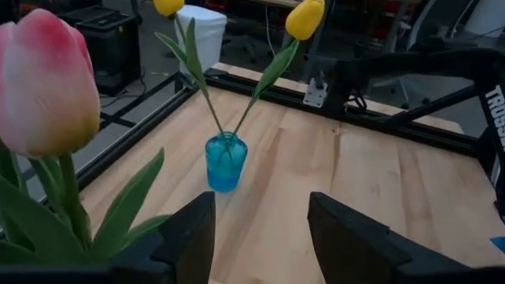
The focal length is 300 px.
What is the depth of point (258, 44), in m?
3.361
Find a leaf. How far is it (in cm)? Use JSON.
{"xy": [125, 207], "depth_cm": 14.7}
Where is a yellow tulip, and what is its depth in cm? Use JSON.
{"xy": [305, 16], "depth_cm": 31.0}
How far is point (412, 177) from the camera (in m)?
0.615
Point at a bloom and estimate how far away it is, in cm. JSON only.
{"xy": [46, 99], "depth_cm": 8.7}
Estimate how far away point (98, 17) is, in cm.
225.9
